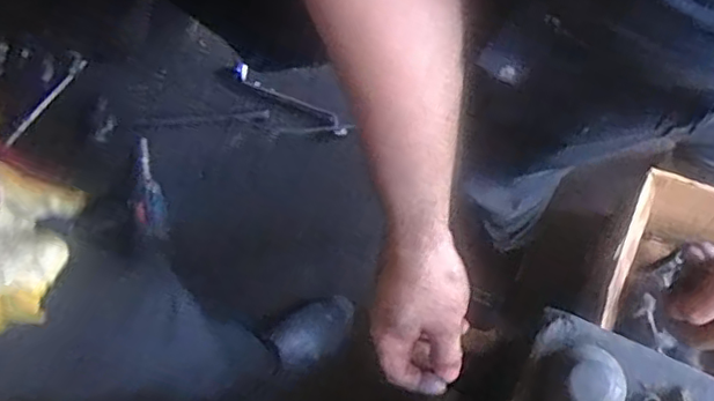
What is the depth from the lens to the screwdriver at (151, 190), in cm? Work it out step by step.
Opposite edges: (144, 137), (153, 238)
True span across the view ~ 19.2 cm
Span in pixels = sqrt((153 - 144)**2 + (238 - 137)**2) = 101 px
Focal length ~ 660 px
Distance from the camera = focal length * true span / span in pixels = 660 * 19.2 / 101 = 125.5 cm
